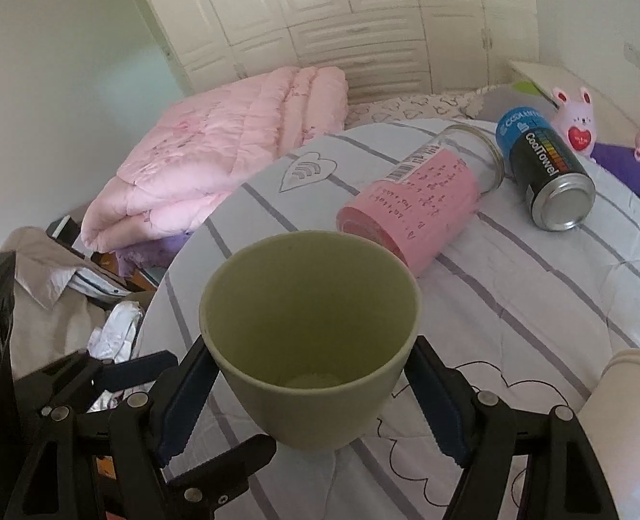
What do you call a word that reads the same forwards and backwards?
A palindrome

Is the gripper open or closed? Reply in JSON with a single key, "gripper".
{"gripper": "open"}

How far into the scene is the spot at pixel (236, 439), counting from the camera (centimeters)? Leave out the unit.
16

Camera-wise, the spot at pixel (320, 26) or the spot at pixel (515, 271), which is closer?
spot at pixel (515, 271)

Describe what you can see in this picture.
A black gripper is around a pale green cup on a table with a striped cloth, with other containers lying nearby, and a pink quilt and white cabinets in the background.

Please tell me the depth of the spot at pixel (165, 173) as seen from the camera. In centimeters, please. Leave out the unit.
79

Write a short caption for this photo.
A robot gripper reaches around a green cup on a cloth-covered table in a bedroom.

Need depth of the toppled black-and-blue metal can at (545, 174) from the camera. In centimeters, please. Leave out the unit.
17

